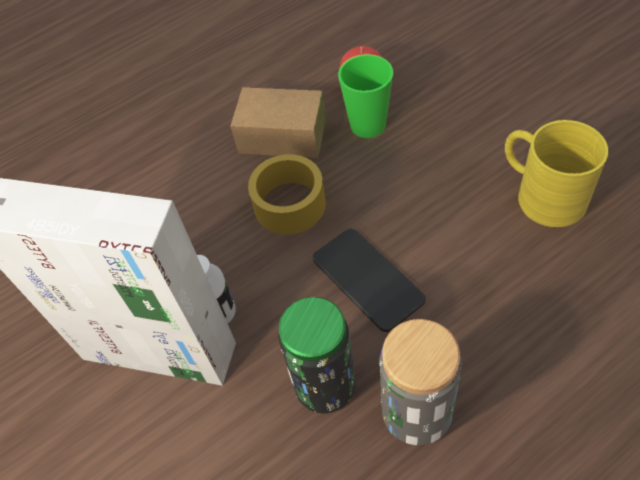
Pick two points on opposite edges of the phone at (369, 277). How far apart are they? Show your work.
Actual span: about 6.9 cm
Opposite edges: (349, 298), (387, 260)
Apparent span = sqrt((387 - 349)^2 + (298 - 260)^2) = 54 px
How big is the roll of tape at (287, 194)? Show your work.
Actual span: about 10.5 cm
Opposite edges: (278, 156), (297, 232)
Apparent span = sqrt((297 - 278)^2 + (232 - 156)^2) = 78 px
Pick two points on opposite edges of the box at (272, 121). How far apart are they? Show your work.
Actual span: about 12.8 cm
Opposite edges: (232, 119), (324, 124)
Apparent span = sqrt((324 - 232)^2 + (124 - 119)^2) = 92 px
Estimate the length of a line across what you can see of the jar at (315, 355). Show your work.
Actual span: about 6.5 cm
Opposite edges: (286, 365), (350, 345)
Apparent span = sqrt((350 - 286)^2 + (365 - 345)^2) = 67 px
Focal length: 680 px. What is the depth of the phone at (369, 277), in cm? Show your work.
Depth = focal length * actual span / apparent span = 680 * 6.9 / 54 = 86.9 cm
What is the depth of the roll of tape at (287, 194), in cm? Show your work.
Depth = focal length * actual span / apparent span = 680 * 10.5 / 78 = 91.5 cm
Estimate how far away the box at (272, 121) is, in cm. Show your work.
Depth = focal length * actual span / apparent span = 680 * 12.8 / 92 = 94.6 cm
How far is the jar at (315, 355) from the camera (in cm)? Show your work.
Depth = focal length * actual span / apparent span = 680 * 6.5 / 67 = 66.0 cm
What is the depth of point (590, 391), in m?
0.734
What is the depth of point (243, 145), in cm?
95.7
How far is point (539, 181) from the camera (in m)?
0.806
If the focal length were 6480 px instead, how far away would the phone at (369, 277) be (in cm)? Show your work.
Depth = focal length * actual span / apparent span = 6480 * 6.9 / 54 = 828.0 cm
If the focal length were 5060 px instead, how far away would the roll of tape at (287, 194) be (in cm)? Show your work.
Depth = focal length * actual span / apparent span = 5060 * 10.5 / 78 = 681.2 cm
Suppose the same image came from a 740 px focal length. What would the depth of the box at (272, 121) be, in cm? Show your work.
Depth = focal length * actual span / apparent span = 740 * 12.8 / 92 = 103.0 cm
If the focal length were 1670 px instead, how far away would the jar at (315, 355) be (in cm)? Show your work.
Depth = focal length * actual span / apparent span = 1670 * 6.5 / 67 = 162.0 cm
